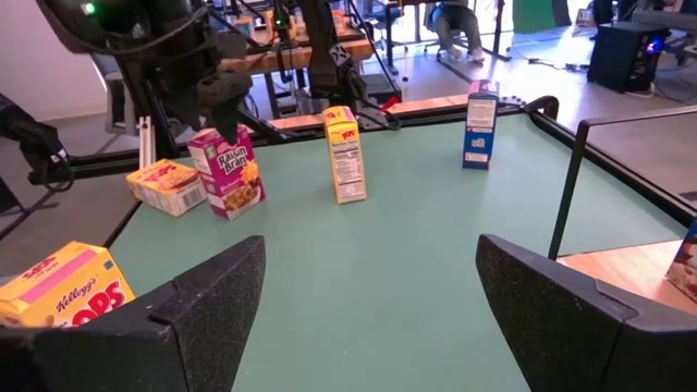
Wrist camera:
1. From which side should air be blown at the pink Raisin Bran cereal box at (223, 161) to move it toward the photo's middle, right or left?
left
2. Gust hitting the blue cereal box at (681, 276) on its outward-facing side: would it move left or right in the photo?
left
3. For the pink Raisin Bran cereal box at (223, 161) to be deleted by the crop, which half of the frame should be trimmed off, right or left?
left
4. Should the operator aim the camera further left or right to push the blue cereal box at (681, 276) out of the frame sooner?
left
